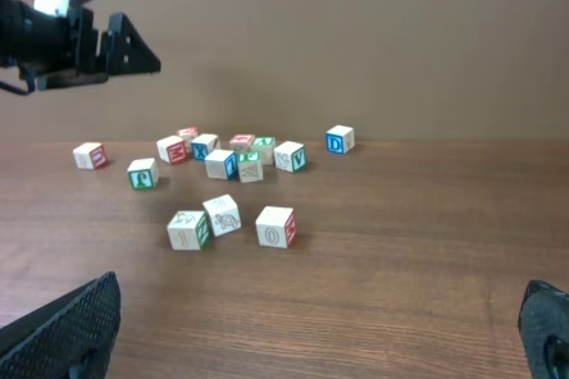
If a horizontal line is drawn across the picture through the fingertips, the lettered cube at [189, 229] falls above it.
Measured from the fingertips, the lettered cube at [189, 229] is 34.5 centimeters away.
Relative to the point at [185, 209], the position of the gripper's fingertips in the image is lower.
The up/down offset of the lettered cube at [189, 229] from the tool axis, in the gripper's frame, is 17.4 centimeters down.
